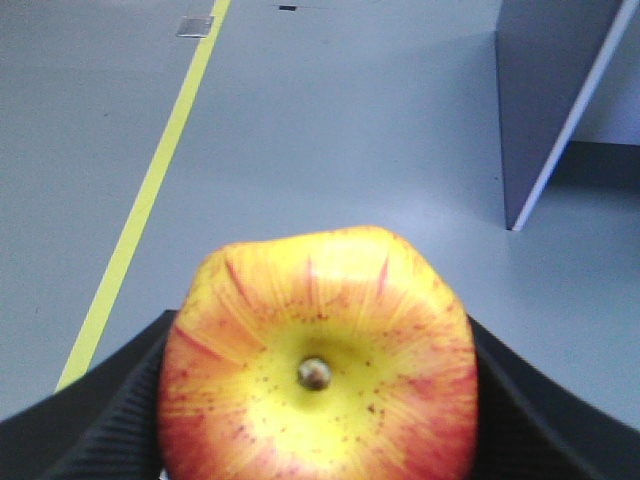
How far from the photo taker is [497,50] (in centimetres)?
159.1

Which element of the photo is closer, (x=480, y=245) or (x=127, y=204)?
(x=480, y=245)

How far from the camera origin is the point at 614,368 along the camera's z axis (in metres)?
1.08

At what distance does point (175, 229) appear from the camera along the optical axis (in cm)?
135.4

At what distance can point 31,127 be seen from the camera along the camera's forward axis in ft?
5.25

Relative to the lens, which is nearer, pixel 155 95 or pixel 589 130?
pixel 589 130

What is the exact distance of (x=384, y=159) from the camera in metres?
1.42

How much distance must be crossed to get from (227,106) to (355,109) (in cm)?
41.1

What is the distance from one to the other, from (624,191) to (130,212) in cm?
134.2

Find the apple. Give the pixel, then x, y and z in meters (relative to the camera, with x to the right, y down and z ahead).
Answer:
[315,366], at (-0.001, 0.027, 0.094)

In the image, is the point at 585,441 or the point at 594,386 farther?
the point at 594,386

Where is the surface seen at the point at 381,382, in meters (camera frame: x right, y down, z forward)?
(0.011, 0.029, 0.092)

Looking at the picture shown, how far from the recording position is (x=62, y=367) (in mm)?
1174

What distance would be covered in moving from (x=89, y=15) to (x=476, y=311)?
69.29 inches

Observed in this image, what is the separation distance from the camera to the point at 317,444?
88mm

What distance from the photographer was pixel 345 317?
0.301 feet

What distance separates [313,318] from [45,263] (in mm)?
1439

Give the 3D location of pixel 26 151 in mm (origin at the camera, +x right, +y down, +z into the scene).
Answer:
(-913, -227, 1548)
